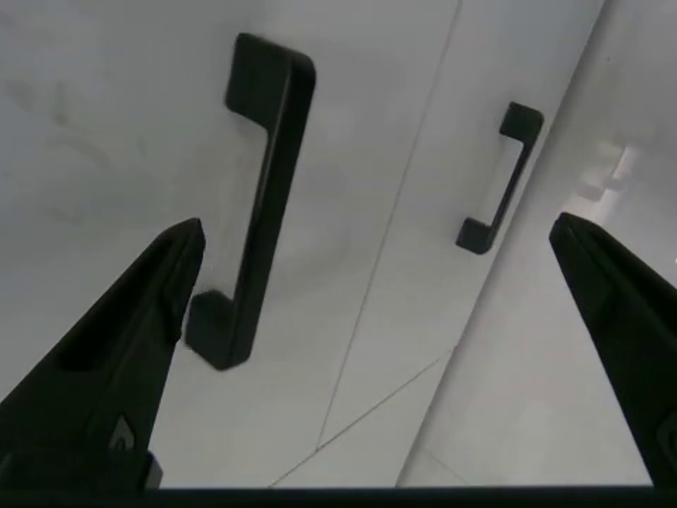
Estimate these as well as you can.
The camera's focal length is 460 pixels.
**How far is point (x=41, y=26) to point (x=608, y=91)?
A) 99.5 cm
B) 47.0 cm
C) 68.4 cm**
B

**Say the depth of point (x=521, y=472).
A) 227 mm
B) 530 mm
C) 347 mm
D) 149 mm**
B

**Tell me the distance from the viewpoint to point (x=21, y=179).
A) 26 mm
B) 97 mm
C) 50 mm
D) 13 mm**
B

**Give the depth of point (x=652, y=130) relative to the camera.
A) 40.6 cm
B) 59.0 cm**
A

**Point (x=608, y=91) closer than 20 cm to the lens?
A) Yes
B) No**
B

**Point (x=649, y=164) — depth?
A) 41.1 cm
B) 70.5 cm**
A

